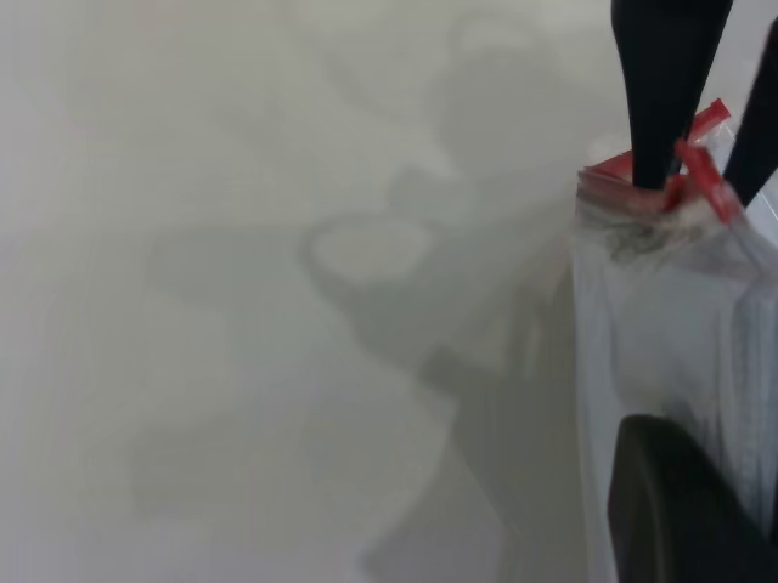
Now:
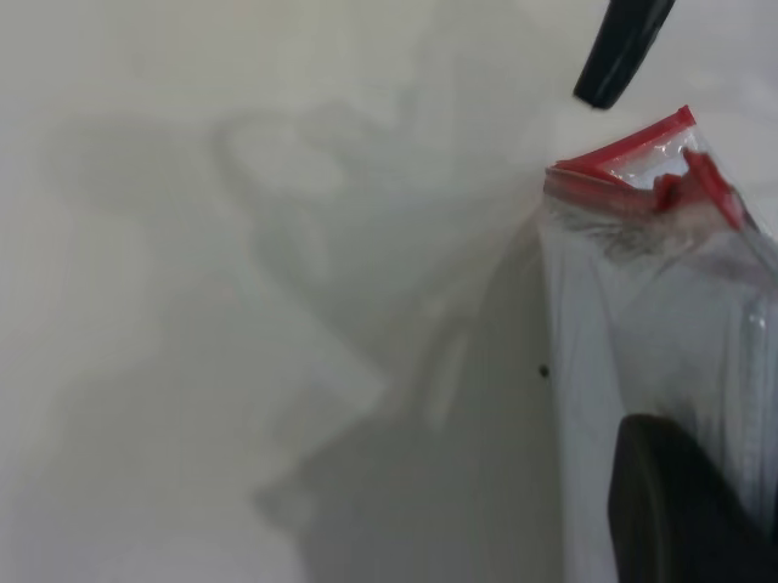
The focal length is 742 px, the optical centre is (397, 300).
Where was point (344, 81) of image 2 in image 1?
[361, 170]
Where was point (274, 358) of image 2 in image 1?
[345, 449]
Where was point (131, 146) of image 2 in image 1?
[181, 279]
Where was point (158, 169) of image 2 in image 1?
[209, 294]
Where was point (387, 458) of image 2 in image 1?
[472, 525]
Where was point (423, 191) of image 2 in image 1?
[456, 255]
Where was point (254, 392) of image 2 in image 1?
[333, 485]
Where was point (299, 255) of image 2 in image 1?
[350, 344]
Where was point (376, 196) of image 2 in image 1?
[411, 270]
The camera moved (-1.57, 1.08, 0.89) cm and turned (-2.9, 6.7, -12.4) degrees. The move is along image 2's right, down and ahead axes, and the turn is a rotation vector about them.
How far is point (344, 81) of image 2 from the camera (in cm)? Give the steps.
In image 1: (361, 170)
Lens distortion: small
Without the rotation = (361, 170) rotated by (2.9, -6.7, 12.4) degrees = (307, 115)
Shift in x = 307 - 344 = -37 px
Pixels from centre = 307 - 397 = -90 px
Depth = (focal length * move right - pixels from centre * move ahead) / shift = (742 * (-1.57) - (-90) * 0.89) / (-37) = (-1164.94 - (-80.1)) / (-37) = -1084.84 / (-37) = 29.3 cm
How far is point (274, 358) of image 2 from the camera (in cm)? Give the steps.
In image 1: (345, 449)
Lens distortion: small
Without the rotation = (345, 449) rotated by (2.9, -6.7, 12.4) degrees = (231, 389)
Shift in x = 231 - 274 = -43 px
Pixels from centre = 231 - 397 = -166 px
Depth = (focal length * move right - pixels from centre * move ahead) / shift = (742 * (-1.57) - (-166) * 0.89) / (-43) = (-1164.94 - (-147.74)) / (-43) = -1017.2 / (-43) = 23.7 cm
